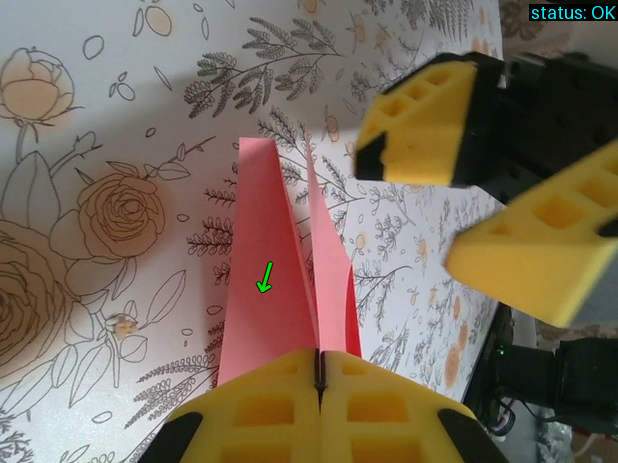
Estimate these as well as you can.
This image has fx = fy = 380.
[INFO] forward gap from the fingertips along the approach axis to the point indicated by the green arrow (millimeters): 57
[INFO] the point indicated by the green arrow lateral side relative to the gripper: left
